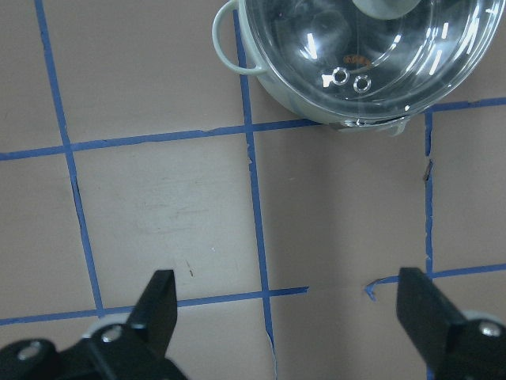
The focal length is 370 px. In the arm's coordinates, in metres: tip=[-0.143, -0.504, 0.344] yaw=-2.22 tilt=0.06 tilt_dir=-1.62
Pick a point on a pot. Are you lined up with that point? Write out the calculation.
Pot: at (356, 64)
Going straight down, the gripper lands at: (262, 172)
Error right in the image ≈ 0.112 m
Error up in the image ≈ 0.132 m
Image right, in the arm's axes = (cos(yaw), sin(yaw)) = (cos(-2.22), sin(-2.22)) = (-0.605, -0.797)
Image up, in the arm's axes = (-sin(yaw), cos(yaw)) = (0.797, -0.605)
Move = error right * image right + error up * image up = 0.112 * (-0.605, -0.797) + 0.132 * (0.797, -0.605) = (0.037, -0.169) m
Target = tip + move = (-0.143, -0.504) + (0.037, -0.169) = (-0.106, -0.673) m
Length of the move = sqrt(0.037^2 + (-0.169)^2) = 0.173 m
Lined up (within 0.02 m)? 0.173 >= 0.02, so no
